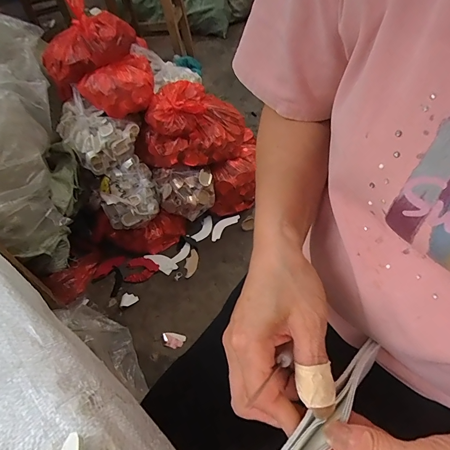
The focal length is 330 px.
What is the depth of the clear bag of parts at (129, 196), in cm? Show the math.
Edges: (112, 169), (146, 223)
Physical span ≈ 20.0 cm
Apparent span = √((146 - 112)² + (223 - 169)²) = 64 px
Distance from the camera = focal length × physical span / apparent span = 330 × 20.0 / 64 = 103.1 cm
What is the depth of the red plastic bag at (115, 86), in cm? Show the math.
Edges: (81, 95), (149, 63)
Physical span ≈ 22.3 cm
Apparent span = √((149 - 81)² + (95 - 63)²) = 75 px
Distance from the camera = focal length × physical span / apparent span = 330 × 22.3 / 75 = 98.1 cm
